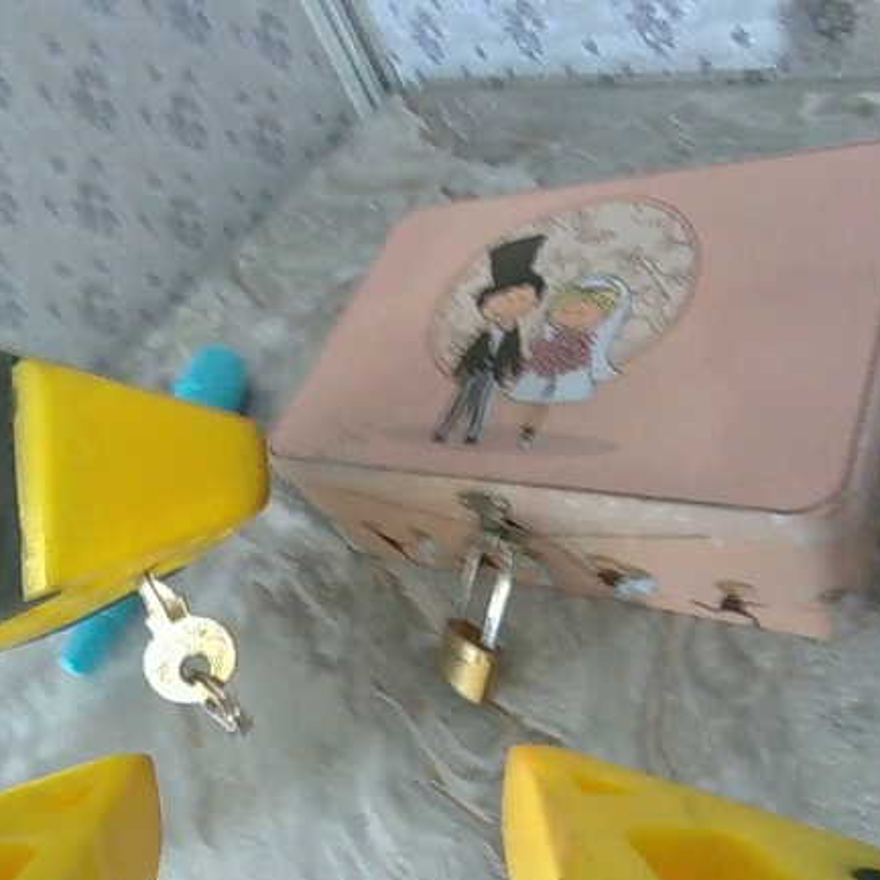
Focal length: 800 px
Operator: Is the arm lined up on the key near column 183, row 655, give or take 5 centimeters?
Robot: Yes.
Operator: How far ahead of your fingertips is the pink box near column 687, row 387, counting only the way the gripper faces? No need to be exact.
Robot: 20 centimeters.
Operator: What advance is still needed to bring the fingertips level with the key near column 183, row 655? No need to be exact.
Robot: 4 centimeters.
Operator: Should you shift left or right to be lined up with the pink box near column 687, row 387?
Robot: Right.
